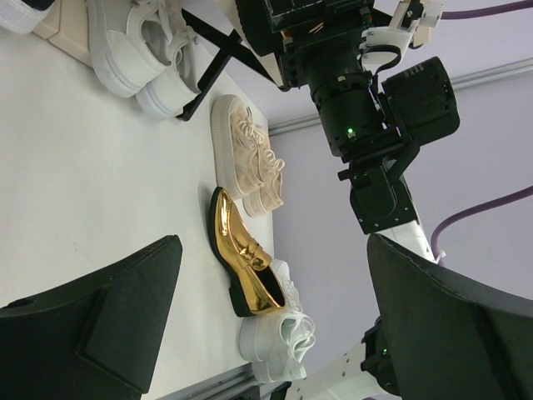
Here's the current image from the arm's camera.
If I poke the chunky white sneaker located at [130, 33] on its right side, will it slide toward the centre of the photo?
Answer:
no
If the photo were flipped horizontally, which side would the sole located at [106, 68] be on, right or left?
Answer:
right
Which answer, left or right, is the mistaken side of the gripper where the sole sits in the camera view?
Answer:
right
